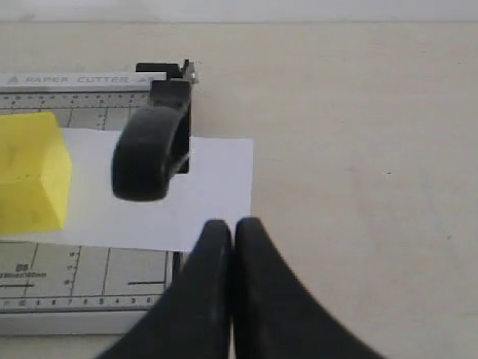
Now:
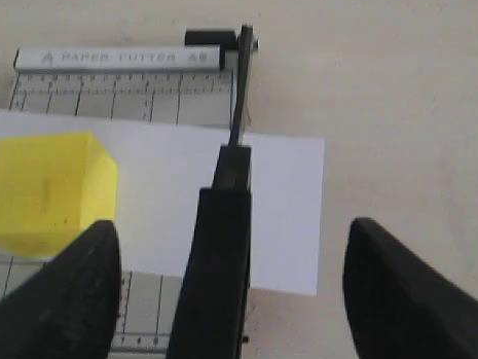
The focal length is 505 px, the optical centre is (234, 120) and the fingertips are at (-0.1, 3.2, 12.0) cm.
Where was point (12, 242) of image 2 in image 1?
out of view
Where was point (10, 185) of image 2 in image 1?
out of view
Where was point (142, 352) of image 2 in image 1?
[87, 311]
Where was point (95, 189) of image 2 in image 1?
[53, 162]
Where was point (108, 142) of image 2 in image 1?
[64, 145]
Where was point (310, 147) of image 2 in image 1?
[242, 145]
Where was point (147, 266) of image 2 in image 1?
[96, 242]
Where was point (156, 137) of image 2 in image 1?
[109, 140]
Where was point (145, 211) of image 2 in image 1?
[96, 198]
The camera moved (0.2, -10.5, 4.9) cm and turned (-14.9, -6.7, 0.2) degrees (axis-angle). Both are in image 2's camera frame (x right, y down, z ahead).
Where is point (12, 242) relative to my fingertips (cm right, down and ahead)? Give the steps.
Same point in image 1: out of view, so can't triangulate
Estimated depth: about 29.5 cm
Right of the camera: about -12.8 cm
Down from the camera: about 7.0 cm
Offset = (right, down, depth) - fingertips = (-12.8, 7.0, 29.5) - (-0.1, 3.2, 12.0) = (-12.7, 3.8, 17.5) cm
Would the fingertips close on that exact spot? no
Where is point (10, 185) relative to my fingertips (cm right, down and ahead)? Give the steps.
Same point in image 1: out of view, so can't triangulate
Estimated depth: about 29.3 cm
Right of the camera = (x - centre x) * depth / focal length = (10 - 234) * 29.3 / 505 = -13.0 cm
Down from the camera = (y - centre y) * depth / focal length = (185 - 120) * 29.3 / 505 = 3.8 cm
Offset = (right, down, depth) - fingertips = (-13.0, 3.8, 29.3) - (-0.1, 3.2, 12.0) = (-12.9, 0.6, 17.3) cm
Would the fingertips close on that exact spot? no
